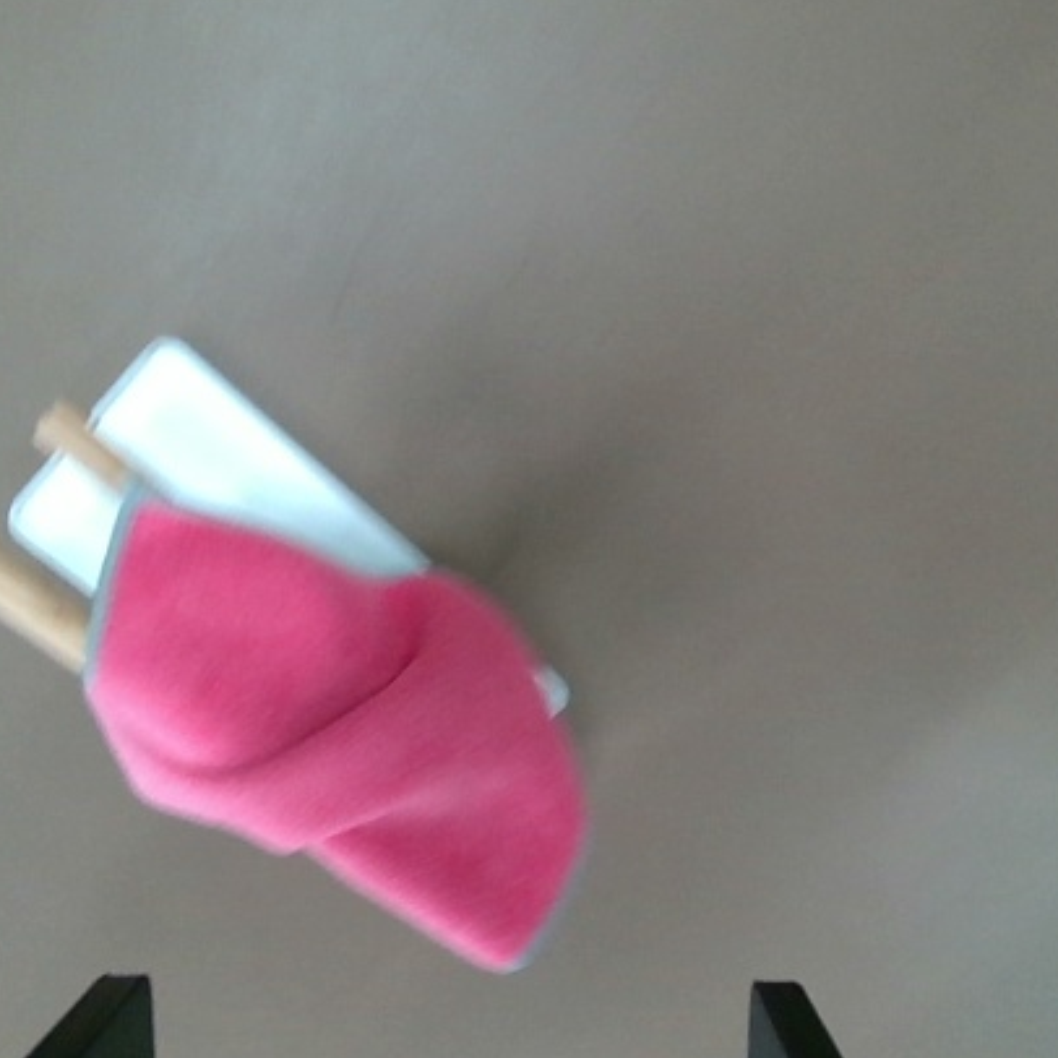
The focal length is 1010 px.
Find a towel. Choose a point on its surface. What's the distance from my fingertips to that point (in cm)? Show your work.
Where the fingertips would meet: at (458, 1000), depth ≈ 16.4 cm
Towel: at (314, 710), depth ≈ 33.1 cm
Ahead = object depth − fingertip depth = 33.1 − 16.4 = 16.7 cm
Right of the fingertips ≈ -5.8 cm
Down from the fingertips ≈ -3.2 cm
Straight-line distance = √(ahead² + right² + down²) = √(16.7² + (-5.8)² + (-3.2)²) = 18.0 cm
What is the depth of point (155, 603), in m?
0.313
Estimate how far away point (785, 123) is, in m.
0.406
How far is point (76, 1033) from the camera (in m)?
0.130
